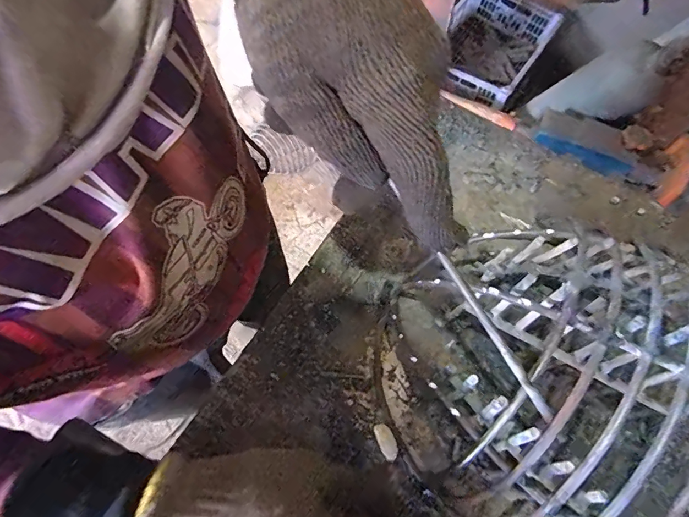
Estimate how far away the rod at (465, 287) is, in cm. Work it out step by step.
Endpoints: (390, 178), (551, 419)
True size ~ 15.0 cm
Size in the image = sqrt((551 - 390)**2 + (419 - 178)**2) = 290 px
Focal length ~ 430 px
Distance = focal length * true size / size in the image = 430 * 15.0 / 290 = 22.2 cm
